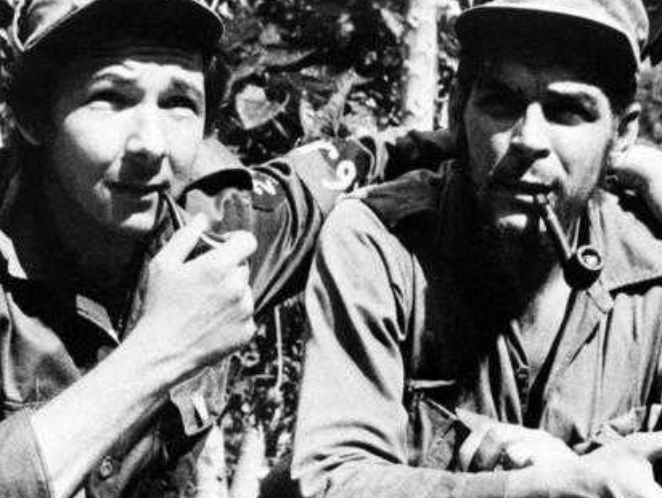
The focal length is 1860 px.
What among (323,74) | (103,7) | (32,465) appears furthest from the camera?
(323,74)

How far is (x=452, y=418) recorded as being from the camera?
345 cm

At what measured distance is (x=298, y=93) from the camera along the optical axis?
5.44 meters

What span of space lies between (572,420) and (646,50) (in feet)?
4.03

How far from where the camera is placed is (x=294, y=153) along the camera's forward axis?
13.4 feet

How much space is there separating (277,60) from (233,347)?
231 centimetres

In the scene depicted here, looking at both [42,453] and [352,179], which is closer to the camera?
[42,453]

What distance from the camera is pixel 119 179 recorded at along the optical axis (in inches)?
135

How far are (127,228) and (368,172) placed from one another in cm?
76

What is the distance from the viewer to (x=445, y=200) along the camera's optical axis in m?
3.61

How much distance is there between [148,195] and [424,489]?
2.62 ft

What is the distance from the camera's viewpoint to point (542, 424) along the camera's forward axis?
3.50m

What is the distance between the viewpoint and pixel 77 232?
3.57m

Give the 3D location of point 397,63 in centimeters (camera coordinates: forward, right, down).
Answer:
(594, 21, -59)

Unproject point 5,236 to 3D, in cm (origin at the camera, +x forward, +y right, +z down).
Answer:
(349, -61, -2)

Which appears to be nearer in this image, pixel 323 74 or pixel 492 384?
pixel 492 384

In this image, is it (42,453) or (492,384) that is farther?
(492,384)

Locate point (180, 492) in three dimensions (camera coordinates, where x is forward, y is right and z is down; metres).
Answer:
(3.63, -0.29, 0.48)

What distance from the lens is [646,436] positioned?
3.02 m

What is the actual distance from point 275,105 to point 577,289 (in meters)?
1.97

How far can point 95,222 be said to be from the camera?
3.52m

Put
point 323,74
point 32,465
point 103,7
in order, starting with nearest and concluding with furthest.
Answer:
point 32,465 < point 103,7 < point 323,74

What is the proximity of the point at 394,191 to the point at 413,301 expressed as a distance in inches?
9.5
